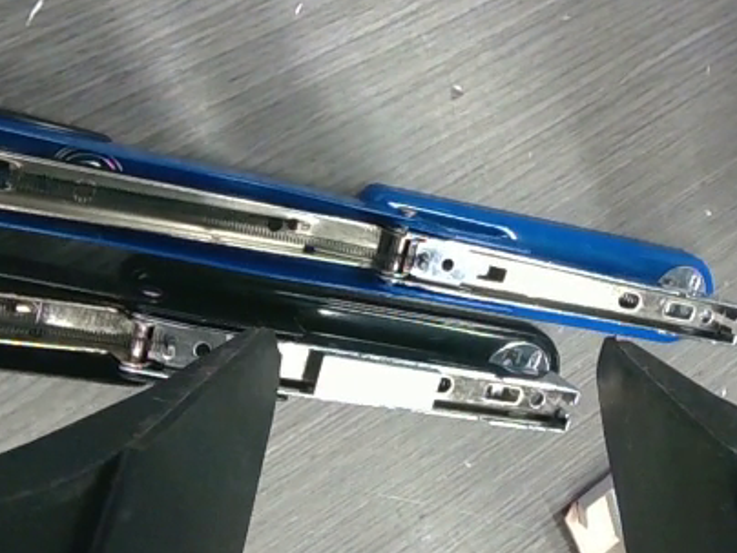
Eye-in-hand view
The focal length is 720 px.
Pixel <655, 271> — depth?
roughly 25.9cm
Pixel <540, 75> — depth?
roughly 23.1cm
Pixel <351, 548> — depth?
roughly 26.1cm
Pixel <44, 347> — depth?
roughly 18.1cm
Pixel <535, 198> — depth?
roughly 24.4cm
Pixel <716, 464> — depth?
roughly 8.2cm
